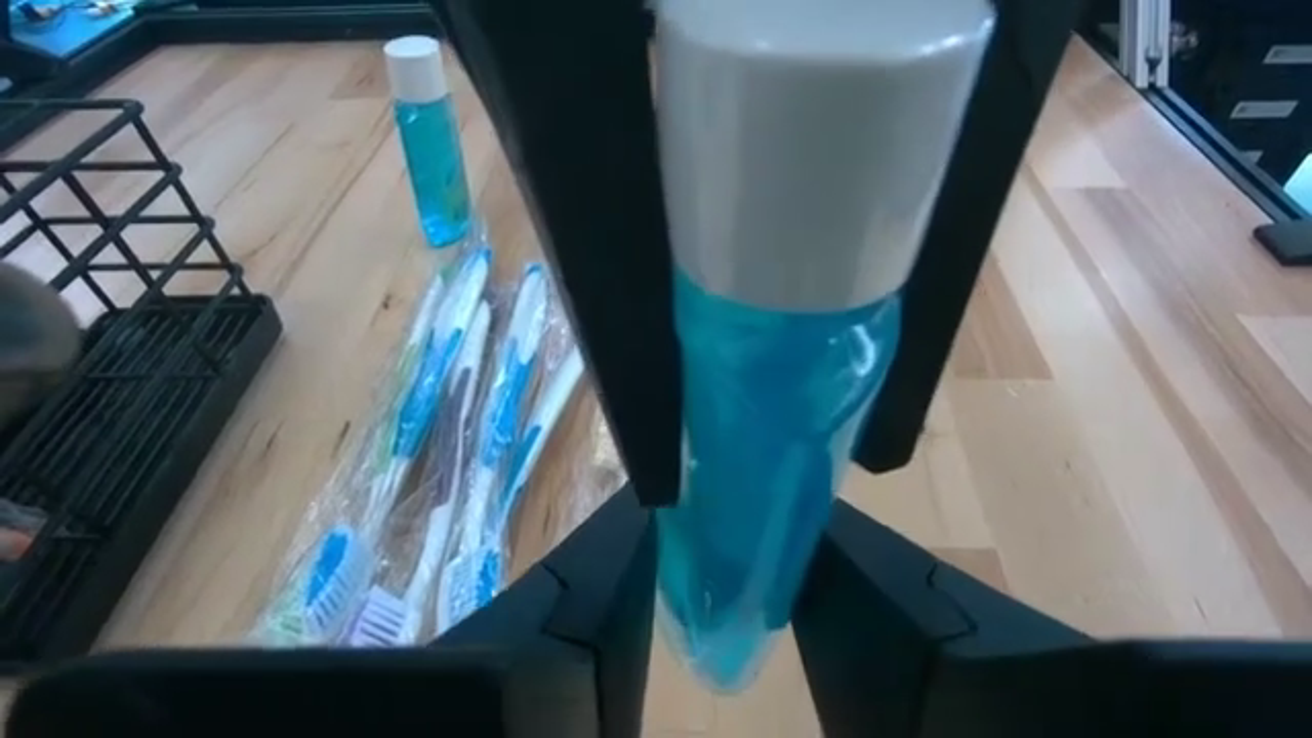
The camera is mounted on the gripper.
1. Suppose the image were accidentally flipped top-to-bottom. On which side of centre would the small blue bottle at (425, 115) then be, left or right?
left
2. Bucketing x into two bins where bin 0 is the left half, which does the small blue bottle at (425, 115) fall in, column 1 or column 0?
column 0
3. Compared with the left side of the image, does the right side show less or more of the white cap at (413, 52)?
less
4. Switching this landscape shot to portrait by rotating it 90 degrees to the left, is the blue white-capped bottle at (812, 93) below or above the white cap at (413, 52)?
above
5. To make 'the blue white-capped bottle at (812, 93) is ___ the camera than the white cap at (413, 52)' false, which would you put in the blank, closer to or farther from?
farther from
